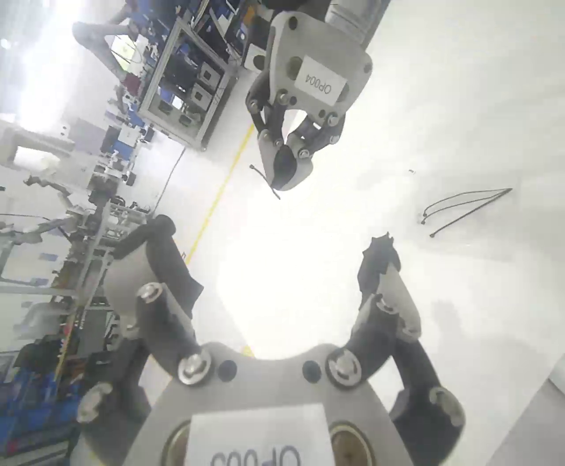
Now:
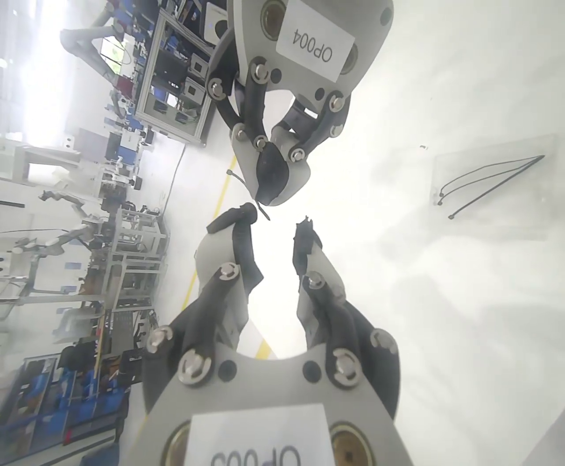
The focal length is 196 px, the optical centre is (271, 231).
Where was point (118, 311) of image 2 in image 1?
[91, 309]
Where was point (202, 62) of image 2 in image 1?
[212, 71]
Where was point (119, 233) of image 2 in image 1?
[104, 227]
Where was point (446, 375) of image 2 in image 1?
hidden
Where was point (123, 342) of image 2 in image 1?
[92, 343]
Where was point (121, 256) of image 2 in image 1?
[103, 251]
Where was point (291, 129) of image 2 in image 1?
[302, 136]
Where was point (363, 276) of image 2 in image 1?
[349, 285]
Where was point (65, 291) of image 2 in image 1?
[36, 283]
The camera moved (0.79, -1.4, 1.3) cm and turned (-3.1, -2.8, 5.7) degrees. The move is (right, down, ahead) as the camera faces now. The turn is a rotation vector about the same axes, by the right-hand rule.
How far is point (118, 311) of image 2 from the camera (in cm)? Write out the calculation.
Match in image 1: (91, 309)
Lens distortion: small
With the camera's turn undone = (91, 309) rotated by (3.1, 2.8, -5.7) degrees = (119, 310)
Shift in x = 119 - 118 = 1 px, too small to triangulate
Estimated depth: about 342.6 cm
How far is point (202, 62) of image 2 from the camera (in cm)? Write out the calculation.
Match in image 1: (212, 71)
Lens distortion: small
With the camera's turn undone = (212, 71) rotated by (3.1, 2.8, -5.7) degrees = (203, 62)
Shift in x = 203 - 202 = 1 px, too small to triangulate
Estimated depth: about 267.9 cm
